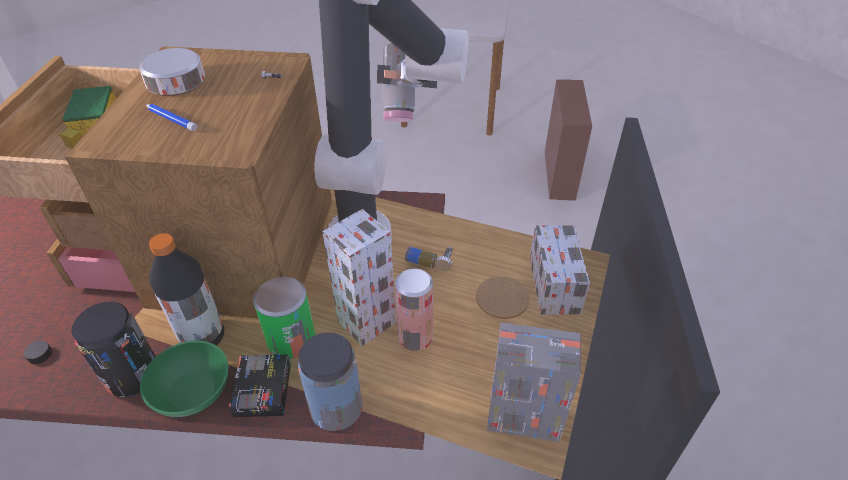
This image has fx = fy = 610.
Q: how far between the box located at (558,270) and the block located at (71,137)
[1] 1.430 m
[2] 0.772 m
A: [2]
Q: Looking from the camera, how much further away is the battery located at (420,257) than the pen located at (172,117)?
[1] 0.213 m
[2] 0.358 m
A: [1]
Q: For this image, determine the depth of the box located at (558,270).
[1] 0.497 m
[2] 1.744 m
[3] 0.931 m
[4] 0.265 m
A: [3]
